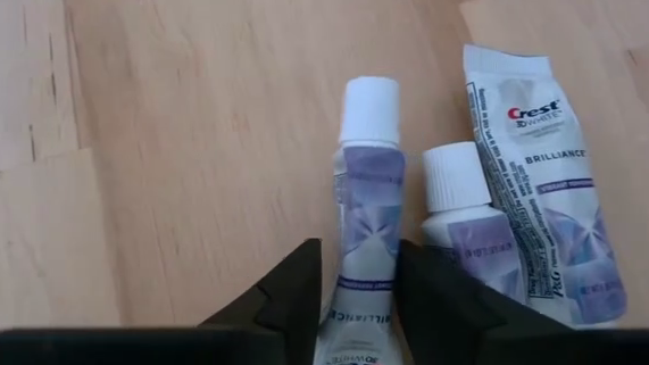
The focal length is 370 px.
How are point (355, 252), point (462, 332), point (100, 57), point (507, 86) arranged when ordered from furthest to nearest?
point (100, 57), point (507, 86), point (355, 252), point (462, 332)

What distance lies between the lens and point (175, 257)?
118 millimetres

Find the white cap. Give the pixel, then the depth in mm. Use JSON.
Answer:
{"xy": [368, 108], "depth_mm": 95}

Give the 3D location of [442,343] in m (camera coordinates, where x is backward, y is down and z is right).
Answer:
(-0.070, 0.031, 0.023)

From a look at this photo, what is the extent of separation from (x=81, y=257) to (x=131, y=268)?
0.058ft

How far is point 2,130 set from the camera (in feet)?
0.427

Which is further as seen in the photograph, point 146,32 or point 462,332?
point 146,32

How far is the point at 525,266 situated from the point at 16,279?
0.515 ft

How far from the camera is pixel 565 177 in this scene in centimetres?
9.7

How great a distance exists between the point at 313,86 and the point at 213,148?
40 mm

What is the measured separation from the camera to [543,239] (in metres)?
0.095

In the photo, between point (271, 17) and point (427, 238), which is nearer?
point (427, 238)

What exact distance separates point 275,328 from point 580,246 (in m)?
0.081

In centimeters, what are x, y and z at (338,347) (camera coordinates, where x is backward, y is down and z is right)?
(-9.0, 4.1, 0.3)

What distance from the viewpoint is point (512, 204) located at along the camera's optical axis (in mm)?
100

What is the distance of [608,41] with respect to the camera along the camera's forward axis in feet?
0.419

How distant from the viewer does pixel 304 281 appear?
7.7 centimetres

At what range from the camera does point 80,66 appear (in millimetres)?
134
